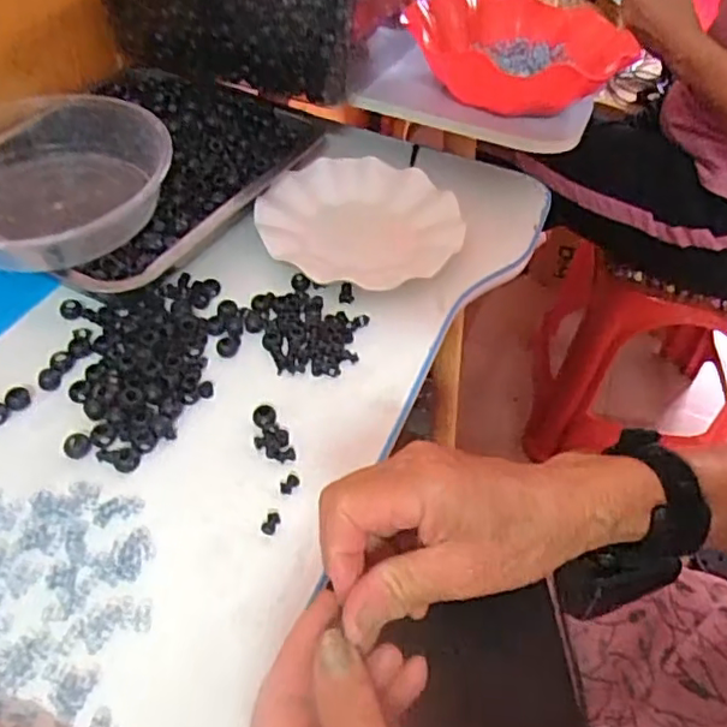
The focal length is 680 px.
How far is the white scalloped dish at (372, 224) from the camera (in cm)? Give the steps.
Edge pixels: (253, 206), (465, 238)
True span ≈ 19.1 cm
Span in pixels = √((465 − 253)² + (238 − 206)²) = 214 px
Depth = focal length × true span / span in pixels = 680 × 19.1 / 214 = 60.7 cm
